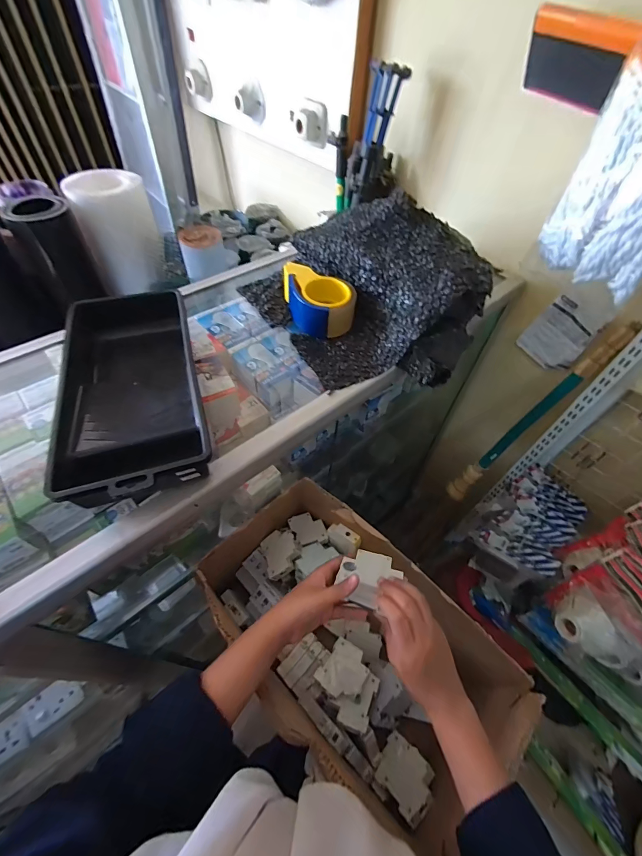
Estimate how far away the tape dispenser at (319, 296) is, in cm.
59.3
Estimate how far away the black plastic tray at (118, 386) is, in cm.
45.6
